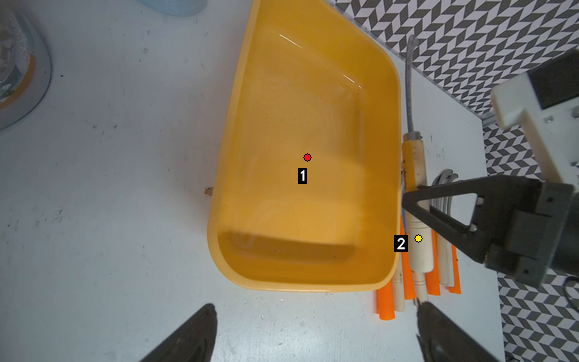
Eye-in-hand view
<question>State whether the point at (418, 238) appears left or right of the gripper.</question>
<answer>right</answer>
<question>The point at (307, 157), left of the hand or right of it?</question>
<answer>right</answer>
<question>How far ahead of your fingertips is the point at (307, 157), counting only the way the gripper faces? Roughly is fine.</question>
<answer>approximately 24 centimeters</answer>
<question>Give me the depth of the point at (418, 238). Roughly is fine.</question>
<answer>approximately 21 centimeters</answer>
